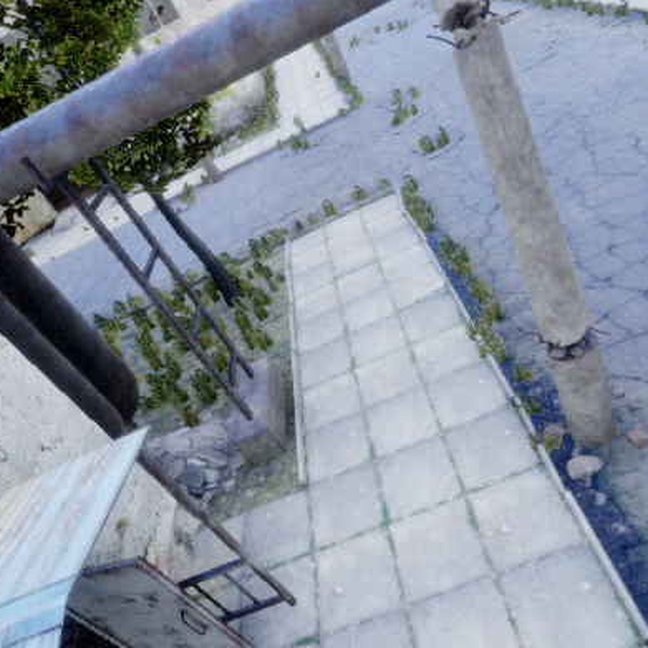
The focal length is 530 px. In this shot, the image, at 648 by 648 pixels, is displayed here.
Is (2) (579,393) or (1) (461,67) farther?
(2) (579,393)

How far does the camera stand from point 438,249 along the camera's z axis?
34.5ft

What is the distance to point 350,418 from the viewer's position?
8.07m

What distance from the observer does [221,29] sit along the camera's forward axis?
505 centimetres

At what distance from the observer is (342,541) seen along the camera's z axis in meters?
6.56

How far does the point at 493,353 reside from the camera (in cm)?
752

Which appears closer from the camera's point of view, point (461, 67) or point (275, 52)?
point (461, 67)

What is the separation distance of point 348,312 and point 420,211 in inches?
122

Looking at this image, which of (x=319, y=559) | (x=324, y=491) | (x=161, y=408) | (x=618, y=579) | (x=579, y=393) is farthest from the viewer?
(x=161, y=408)

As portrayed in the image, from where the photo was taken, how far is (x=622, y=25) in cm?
1523

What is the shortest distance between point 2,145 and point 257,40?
281cm

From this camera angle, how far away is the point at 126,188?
9.36 meters

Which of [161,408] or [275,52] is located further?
[161,408]

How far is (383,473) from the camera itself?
7033mm

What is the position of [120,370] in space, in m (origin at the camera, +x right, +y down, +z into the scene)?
(-3.18, 0.72, 8.50)

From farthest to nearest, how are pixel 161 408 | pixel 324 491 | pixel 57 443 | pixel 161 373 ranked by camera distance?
pixel 161 373 > pixel 161 408 > pixel 324 491 > pixel 57 443

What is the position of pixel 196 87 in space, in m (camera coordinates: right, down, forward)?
(-1.25, -2.35, 5.28)

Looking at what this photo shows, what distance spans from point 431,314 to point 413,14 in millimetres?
28271

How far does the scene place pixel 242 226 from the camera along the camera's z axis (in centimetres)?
1638

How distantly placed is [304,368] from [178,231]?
14.5 ft

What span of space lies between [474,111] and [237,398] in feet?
17.1

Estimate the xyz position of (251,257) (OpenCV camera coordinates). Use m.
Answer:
(-1.91, -1.78, 14.21)

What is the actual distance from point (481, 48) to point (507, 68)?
0.29 m
